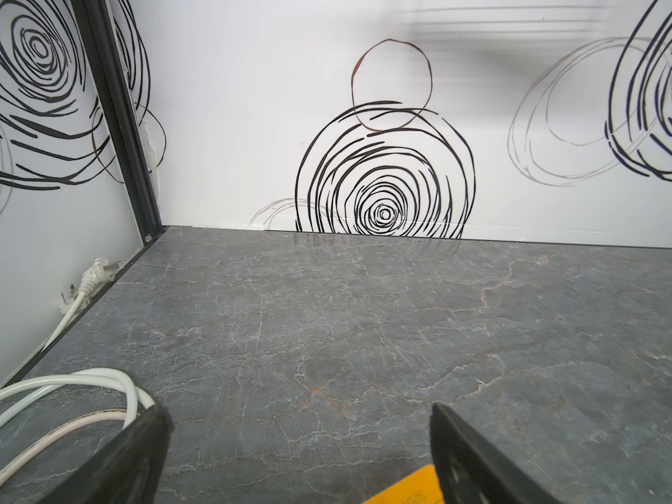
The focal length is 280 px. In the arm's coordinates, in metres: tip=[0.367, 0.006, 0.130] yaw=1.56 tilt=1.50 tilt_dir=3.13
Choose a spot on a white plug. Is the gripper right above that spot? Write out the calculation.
White plug: pixel (95, 272)
Going straight down, the gripper lands: below the picture
Offset right in the picture ≈ -0.266 m
Offset up in the picture ≈ 0.263 m
Picture right, in the arm's axes = (cos(yaw), sin(yaw)) = (cos(1.56), sin(1.56)) = (0.011, 1.000)
Picture up, in the arm's axes = (-sin(yaw), cos(yaw)) = (-1.000, 0.011)
Move = offset right * picture right + offset up * picture up = -0.266 * (0.011, 1.000) + 0.263 * (-1.000, 0.011) = (-0.266, -0.263) m
Target = tip + move = (0.367, 0.006) + (-0.266, -0.263) = (0.101, -0.257) m
Length of the move = sqrt((-0.266)^2 + (-0.263)^2) = 0.374 m
Lined up (within 0.02 m)? 0.374 >= 0.02, so no
